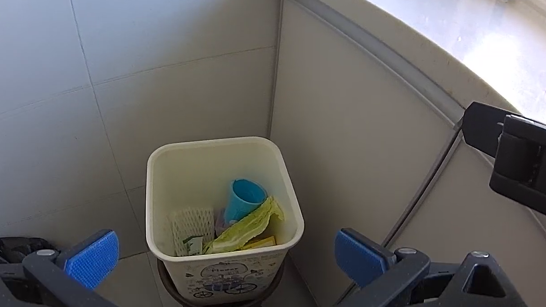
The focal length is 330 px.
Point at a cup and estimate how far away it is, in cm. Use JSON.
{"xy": [248, 196], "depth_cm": 56.9}
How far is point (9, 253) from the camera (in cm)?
59.6
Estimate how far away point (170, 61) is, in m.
0.503
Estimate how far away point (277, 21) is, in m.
0.526
